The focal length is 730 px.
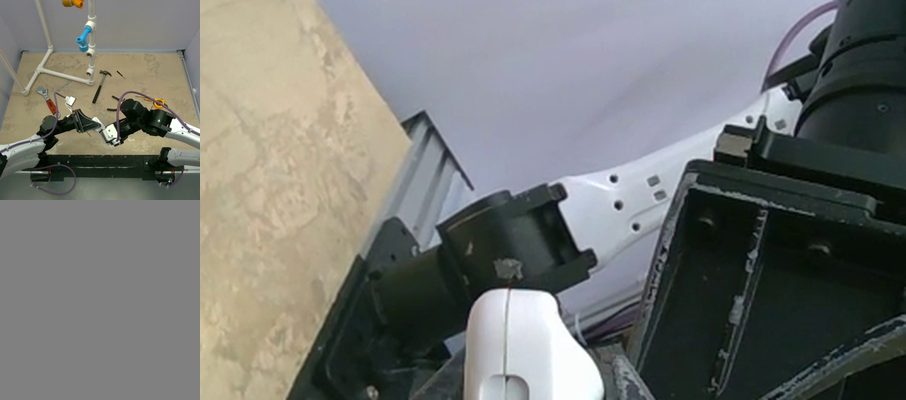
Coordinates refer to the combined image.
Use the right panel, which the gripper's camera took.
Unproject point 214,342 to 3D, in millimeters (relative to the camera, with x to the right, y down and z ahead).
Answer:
(-167, 71, 364)

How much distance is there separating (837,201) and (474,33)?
0.585 meters

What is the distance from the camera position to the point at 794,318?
0.595 feet

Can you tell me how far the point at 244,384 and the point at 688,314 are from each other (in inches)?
10.67

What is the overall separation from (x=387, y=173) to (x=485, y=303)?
54.1cm

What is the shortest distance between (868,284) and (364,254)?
1.351 feet

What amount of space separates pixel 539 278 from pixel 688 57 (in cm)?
36.0

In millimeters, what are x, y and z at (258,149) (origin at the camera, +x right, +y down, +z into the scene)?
(-187, -31, 476)

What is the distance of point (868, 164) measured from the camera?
18.7 cm

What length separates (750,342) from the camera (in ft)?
0.593

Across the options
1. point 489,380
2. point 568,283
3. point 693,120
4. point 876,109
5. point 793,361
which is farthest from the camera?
point 693,120

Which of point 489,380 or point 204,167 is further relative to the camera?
point 204,167

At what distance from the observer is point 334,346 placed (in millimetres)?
442

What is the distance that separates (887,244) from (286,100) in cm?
45.7

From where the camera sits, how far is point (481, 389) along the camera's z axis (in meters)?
0.103

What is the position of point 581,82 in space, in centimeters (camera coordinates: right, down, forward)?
(2.9, -11.6, 74.3)

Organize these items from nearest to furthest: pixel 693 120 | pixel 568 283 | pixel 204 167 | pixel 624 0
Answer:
pixel 204 167
pixel 568 283
pixel 624 0
pixel 693 120

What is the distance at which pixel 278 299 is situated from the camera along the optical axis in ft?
1.394

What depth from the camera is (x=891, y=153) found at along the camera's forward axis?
20.0 centimetres

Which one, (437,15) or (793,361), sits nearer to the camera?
(793,361)

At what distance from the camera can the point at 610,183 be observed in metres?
0.484

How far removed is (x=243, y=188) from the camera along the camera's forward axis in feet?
1.450

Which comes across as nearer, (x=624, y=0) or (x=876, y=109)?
(x=876, y=109)
